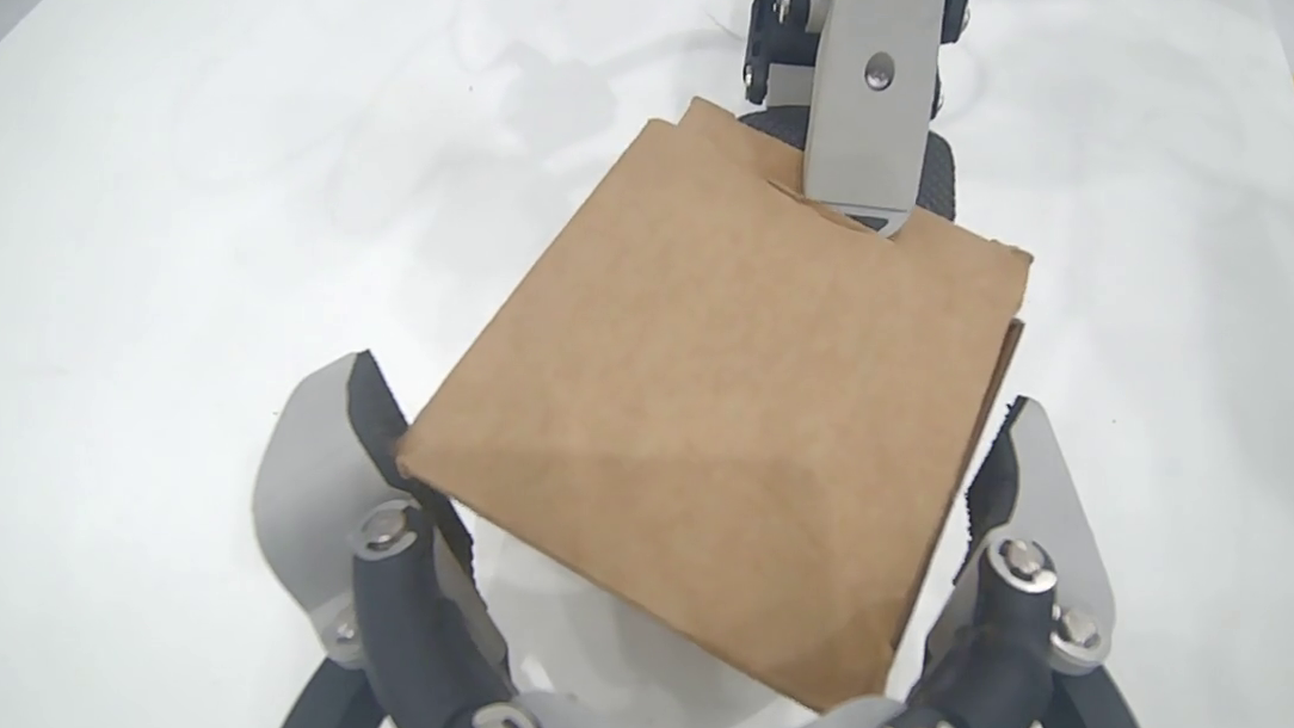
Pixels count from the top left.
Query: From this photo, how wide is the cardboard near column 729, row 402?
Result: Looks like 8.6 centimeters.
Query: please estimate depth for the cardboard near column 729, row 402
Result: I'd estimate 9.9 centimeters.
